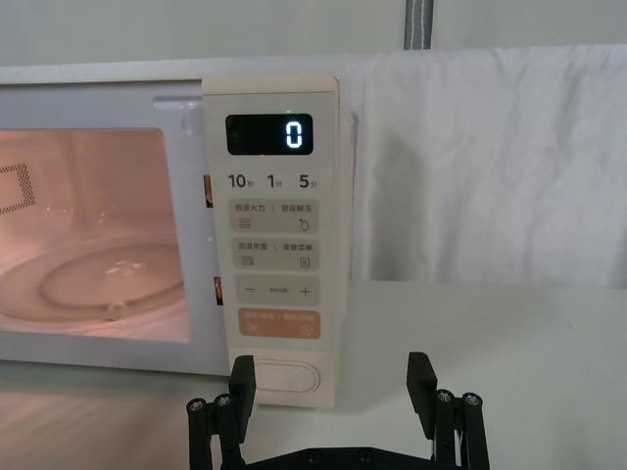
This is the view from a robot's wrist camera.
Before I go further, how long is the orange key at x=279, y=324? A rough figure will do. Say it as you would aloud.
six centimetres
How far apart are the button at x=285, y=378 and the orange key at x=279, y=324 in real space, point to point? A rough figure will do. Say it as you would aloud.
five centimetres
